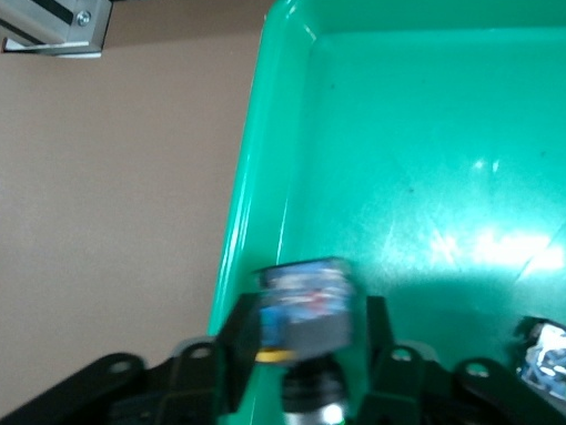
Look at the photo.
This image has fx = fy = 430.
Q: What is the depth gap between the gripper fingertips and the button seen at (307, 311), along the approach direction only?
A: Approx. 0.5 in.
